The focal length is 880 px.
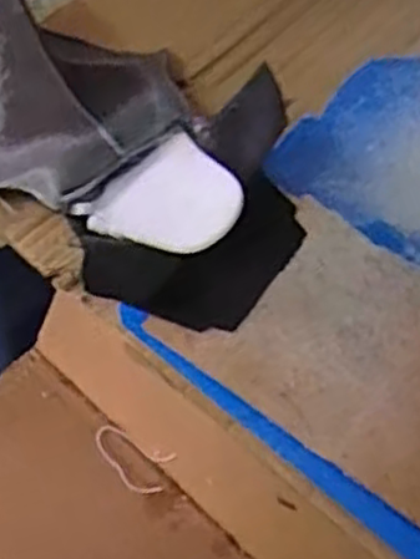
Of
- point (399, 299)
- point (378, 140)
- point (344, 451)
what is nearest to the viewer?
point (344, 451)

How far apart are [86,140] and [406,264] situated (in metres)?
0.19

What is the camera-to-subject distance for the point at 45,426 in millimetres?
525

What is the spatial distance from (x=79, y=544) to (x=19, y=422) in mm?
83

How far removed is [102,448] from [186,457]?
52 millimetres

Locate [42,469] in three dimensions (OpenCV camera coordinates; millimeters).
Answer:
(-99, 113, 512)

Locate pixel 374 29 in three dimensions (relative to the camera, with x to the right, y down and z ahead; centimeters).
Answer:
(11.0, -16.8, 60.8)

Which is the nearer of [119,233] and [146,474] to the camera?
[119,233]

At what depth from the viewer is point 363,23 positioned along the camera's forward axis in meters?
0.61

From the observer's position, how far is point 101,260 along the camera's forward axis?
1.468 ft

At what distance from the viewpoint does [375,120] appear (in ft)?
1.82

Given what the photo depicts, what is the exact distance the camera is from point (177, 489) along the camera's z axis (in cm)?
52.0

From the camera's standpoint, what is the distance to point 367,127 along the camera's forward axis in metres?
0.55

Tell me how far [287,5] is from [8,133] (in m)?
0.22

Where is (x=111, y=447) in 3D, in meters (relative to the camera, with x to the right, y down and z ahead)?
(-0.060, 0.102, 0.524)

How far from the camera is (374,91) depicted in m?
0.56

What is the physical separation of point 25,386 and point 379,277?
0.22 meters

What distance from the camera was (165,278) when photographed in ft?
1.49

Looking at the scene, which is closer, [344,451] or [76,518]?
[344,451]

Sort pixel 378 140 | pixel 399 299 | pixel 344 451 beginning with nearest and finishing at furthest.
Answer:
pixel 344 451 < pixel 399 299 < pixel 378 140

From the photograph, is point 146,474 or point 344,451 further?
point 146,474

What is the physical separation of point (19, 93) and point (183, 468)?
9.42 inches

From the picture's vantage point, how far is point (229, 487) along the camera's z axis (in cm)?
49.2
